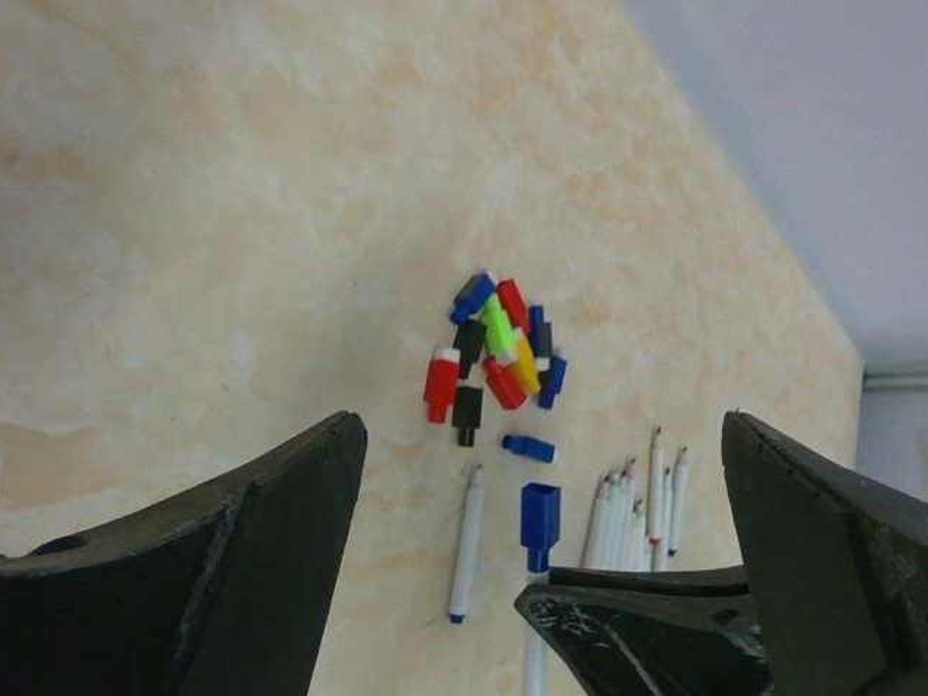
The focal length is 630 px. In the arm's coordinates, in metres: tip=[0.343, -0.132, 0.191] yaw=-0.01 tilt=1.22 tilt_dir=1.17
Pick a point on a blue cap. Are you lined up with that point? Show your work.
Blue cap: pixel (541, 496)
Going straight down, the gripper lands at: (247, 442)
Offset right in the picture ≈ 0.067 m
Offset up in the picture ≈ -0.020 m
Picture right, in the arm's axes = (cos(yaw), sin(yaw)) = (cos(-0.01), sin(-0.01)) = (1.000, -0.010)
Picture up, in the arm's axes = (-sin(yaw), cos(yaw)) = (0.010, 1.000)
Move = offset right × picture right + offset up × picture up = 0.067 × (1.000, -0.010) + (-0.020) × (0.010, 1.000) = (0.067, -0.021) m
New position = tip + move = (0.343, -0.132) + (0.067, -0.021) = (0.410, -0.153) m
Length of the move = √(0.067² + (-0.021)²) = 0.070 m
Lined up (within 0.02 m)? 0.070 ≥ 0.02, so no
